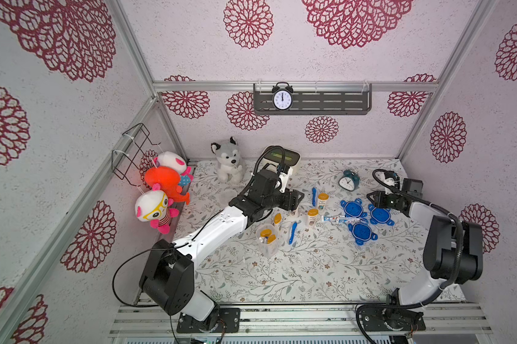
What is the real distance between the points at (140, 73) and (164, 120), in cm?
21.4
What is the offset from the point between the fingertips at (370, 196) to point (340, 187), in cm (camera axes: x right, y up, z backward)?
-9.5, 3.4, -13.4
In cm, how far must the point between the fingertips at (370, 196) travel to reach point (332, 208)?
17.2
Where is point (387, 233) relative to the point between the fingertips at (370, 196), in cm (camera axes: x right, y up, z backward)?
6.9, -15.9, 1.5
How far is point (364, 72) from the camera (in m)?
0.925
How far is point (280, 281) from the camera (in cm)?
83.8
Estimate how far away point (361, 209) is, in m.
1.035
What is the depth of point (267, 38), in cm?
82.5
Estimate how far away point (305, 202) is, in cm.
106.8
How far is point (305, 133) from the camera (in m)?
1.171
